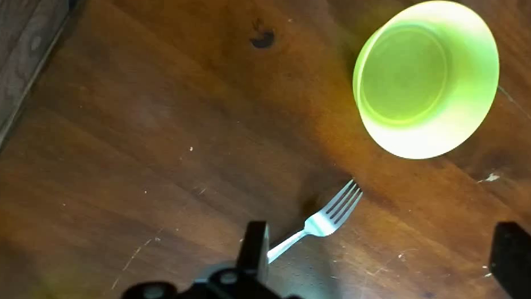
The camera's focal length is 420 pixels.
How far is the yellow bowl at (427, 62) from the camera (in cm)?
35.1
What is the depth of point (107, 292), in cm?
38.3
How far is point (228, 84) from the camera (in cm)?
33.8
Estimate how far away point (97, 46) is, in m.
0.309
